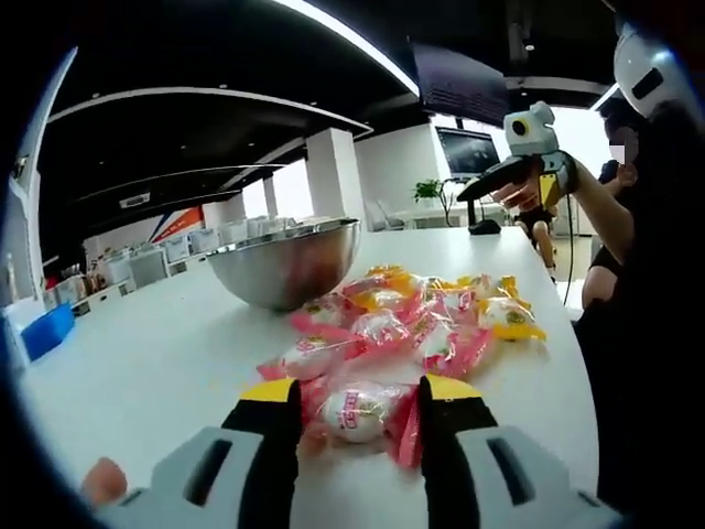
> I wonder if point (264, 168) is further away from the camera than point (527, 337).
Yep
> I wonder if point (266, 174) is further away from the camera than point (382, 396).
Yep
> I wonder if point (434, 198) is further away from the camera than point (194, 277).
Yep
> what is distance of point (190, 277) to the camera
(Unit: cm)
64.2
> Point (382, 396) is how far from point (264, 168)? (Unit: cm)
658.4
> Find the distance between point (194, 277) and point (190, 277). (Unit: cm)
4.6
